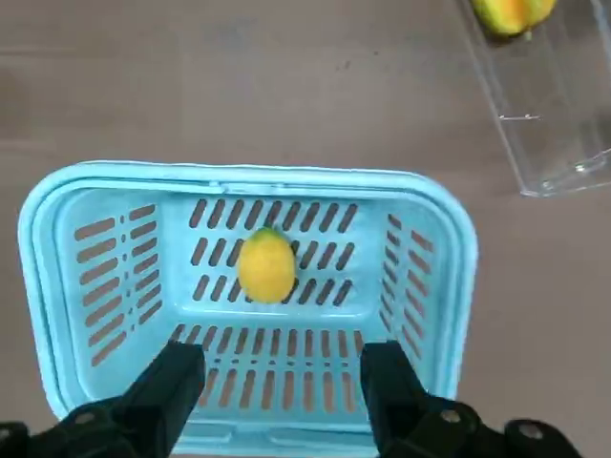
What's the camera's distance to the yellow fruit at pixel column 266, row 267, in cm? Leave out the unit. 39.1
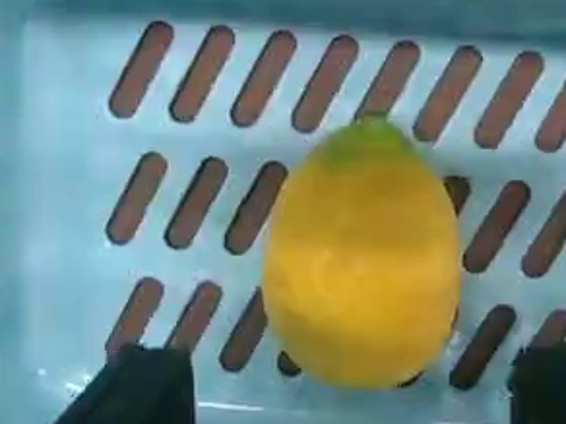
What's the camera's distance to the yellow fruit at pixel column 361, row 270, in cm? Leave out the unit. 22.3
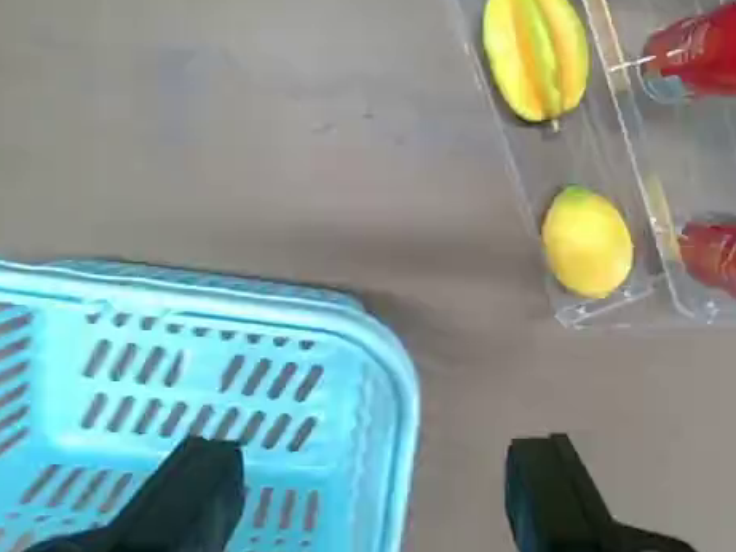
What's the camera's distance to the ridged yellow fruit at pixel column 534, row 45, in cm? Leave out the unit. 41.1
